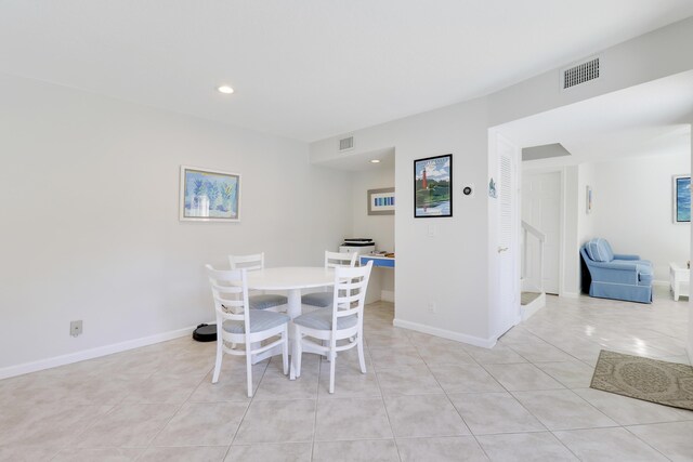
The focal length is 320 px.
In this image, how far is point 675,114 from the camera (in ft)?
8.45

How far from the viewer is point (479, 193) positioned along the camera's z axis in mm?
3064

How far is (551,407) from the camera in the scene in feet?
6.65

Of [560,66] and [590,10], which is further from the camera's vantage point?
[560,66]

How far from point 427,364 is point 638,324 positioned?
2893 millimetres

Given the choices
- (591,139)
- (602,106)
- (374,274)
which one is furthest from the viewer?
(374,274)

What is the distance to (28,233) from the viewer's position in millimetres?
2580

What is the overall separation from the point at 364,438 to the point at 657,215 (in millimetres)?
6991

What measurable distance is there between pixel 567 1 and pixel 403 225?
2315 mm

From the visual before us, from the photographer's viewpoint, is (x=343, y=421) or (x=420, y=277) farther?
(x=420, y=277)

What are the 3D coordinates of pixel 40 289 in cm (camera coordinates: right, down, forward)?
(-254, 48, 263)

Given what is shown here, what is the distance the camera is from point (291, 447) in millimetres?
1668

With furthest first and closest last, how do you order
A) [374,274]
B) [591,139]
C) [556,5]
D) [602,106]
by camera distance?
[374,274] > [591,139] > [602,106] > [556,5]

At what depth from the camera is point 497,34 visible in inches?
80.5

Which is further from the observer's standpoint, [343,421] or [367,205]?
[367,205]

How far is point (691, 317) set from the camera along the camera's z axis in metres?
2.62

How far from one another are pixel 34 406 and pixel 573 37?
4267 mm

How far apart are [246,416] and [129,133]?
2793 millimetres

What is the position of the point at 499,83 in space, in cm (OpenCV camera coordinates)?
(133, -128, 275)

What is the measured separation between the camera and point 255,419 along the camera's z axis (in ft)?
6.29

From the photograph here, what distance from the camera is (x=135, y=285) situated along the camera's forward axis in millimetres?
3121

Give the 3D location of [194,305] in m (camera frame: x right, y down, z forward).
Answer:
(-1.68, 0.83, 3.52)

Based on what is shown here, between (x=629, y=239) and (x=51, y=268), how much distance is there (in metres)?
8.49
